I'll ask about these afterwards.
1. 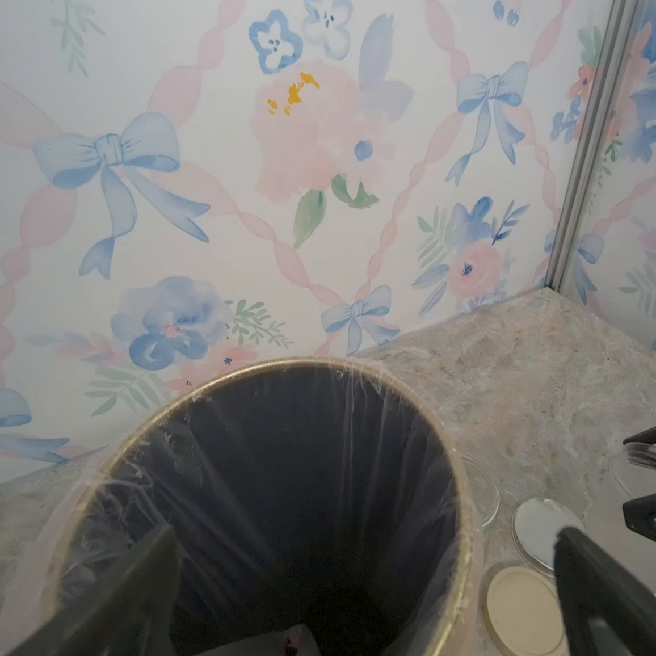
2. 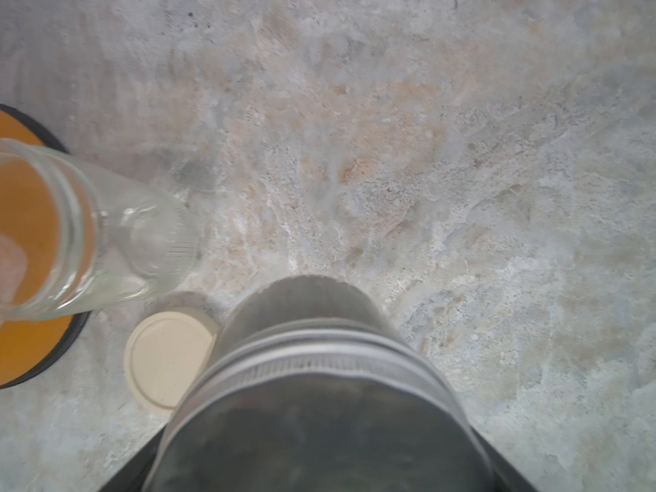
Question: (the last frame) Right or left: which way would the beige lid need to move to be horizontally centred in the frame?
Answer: right

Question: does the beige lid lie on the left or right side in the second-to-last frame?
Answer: right

